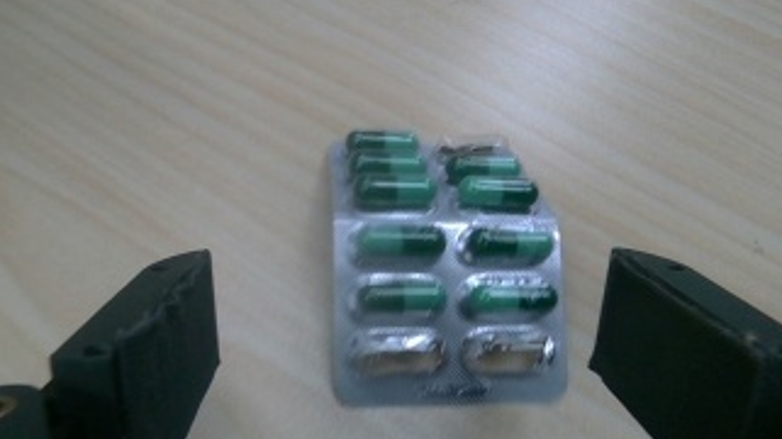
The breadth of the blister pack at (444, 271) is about 58mm.
